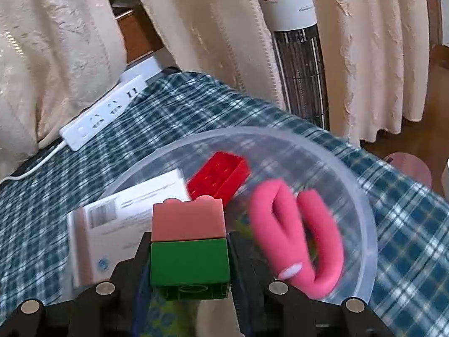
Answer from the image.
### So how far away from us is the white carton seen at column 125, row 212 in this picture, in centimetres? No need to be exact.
I'd say 18cm.

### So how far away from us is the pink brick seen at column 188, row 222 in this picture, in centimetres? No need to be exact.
I'd say 11cm.

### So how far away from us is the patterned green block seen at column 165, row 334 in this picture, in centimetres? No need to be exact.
I'd say 14cm.

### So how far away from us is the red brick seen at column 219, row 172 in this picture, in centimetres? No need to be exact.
I'd say 21cm.

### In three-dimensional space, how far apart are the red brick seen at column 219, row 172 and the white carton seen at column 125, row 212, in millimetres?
I get 83mm.

